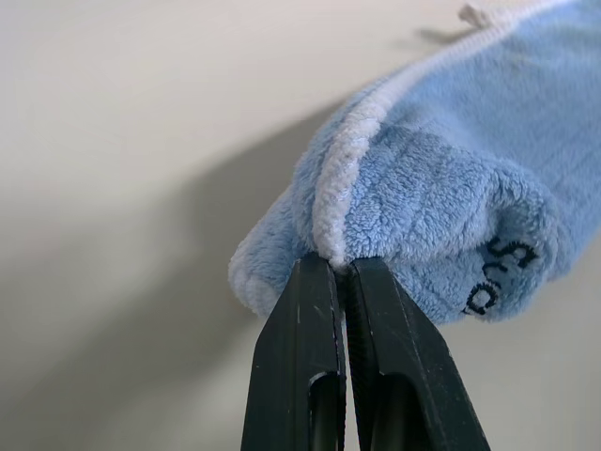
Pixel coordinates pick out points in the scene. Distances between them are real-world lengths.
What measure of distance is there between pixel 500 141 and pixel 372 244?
0.256ft

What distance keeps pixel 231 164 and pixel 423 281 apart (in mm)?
90

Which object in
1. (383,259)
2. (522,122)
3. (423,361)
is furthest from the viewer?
(522,122)

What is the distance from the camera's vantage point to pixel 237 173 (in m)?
0.149

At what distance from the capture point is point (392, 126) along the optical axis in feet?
0.342

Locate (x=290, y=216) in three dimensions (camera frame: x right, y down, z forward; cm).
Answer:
(-0.3, -0.3, 10.2)

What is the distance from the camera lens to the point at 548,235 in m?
0.096

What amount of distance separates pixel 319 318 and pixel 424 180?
0.049 metres

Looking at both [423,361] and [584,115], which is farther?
[584,115]

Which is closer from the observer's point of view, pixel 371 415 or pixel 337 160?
pixel 371 415

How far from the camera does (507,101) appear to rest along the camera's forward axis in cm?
14.3

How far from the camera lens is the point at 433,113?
116 millimetres

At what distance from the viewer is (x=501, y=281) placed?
0.102m

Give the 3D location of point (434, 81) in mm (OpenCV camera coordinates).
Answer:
(48, -52, 131)

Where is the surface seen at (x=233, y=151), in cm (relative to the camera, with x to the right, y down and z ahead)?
(-2.8, -3.2, 15.4)

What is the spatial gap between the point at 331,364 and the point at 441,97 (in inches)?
4.22

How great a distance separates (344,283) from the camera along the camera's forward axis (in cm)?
8.4

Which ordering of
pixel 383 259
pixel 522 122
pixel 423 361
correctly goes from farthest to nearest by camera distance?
pixel 522 122
pixel 383 259
pixel 423 361

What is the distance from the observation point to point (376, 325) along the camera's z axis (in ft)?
0.220

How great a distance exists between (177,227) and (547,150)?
13.7 centimetres

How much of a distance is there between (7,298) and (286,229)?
9.2 centimetres

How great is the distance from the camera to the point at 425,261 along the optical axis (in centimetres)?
9.7
